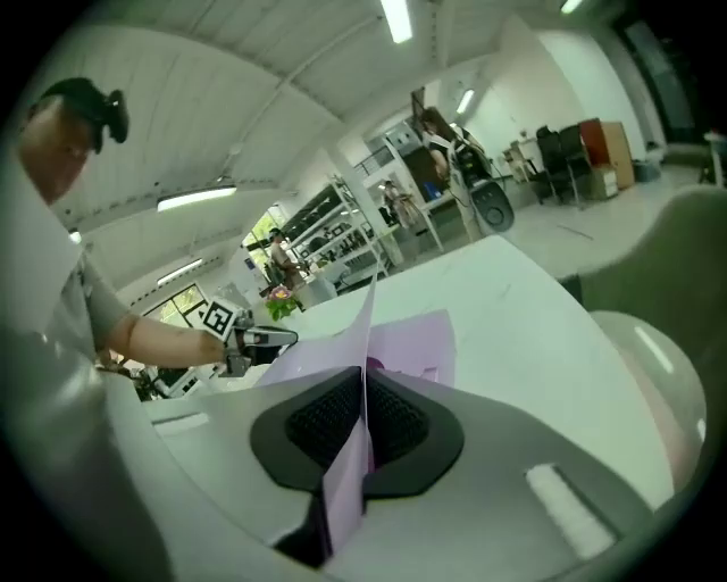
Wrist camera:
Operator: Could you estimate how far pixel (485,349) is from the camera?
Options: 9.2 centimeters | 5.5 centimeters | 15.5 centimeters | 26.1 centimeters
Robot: 15.5 centimeters
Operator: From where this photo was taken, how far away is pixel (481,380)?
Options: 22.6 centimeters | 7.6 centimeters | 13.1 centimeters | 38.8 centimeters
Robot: 13.1 centimeters
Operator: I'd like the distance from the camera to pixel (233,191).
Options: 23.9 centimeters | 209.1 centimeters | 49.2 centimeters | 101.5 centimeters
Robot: 209.1 centimeters
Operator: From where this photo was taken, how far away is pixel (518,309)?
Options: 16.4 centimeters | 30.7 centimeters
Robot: 16.4 centimeters
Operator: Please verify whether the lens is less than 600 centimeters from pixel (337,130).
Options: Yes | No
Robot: Yes
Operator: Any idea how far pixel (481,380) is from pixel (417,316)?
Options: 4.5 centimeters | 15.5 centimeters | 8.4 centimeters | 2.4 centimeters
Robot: 15.5 centimeters
